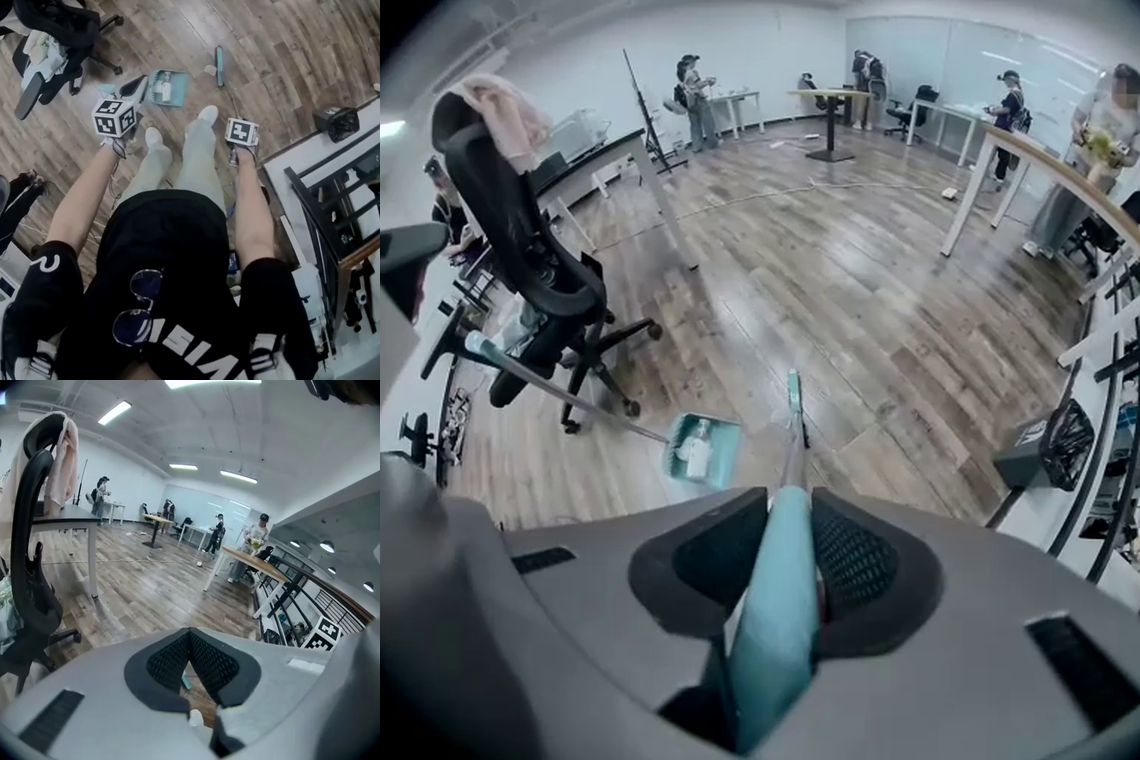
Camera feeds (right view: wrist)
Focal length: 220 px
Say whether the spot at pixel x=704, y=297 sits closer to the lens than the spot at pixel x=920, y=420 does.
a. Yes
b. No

b

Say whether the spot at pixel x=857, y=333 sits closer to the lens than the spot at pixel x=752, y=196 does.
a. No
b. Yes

b

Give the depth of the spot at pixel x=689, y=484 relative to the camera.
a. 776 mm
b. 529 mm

a

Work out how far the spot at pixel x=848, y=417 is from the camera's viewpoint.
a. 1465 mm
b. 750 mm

b

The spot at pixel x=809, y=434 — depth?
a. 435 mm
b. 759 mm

b

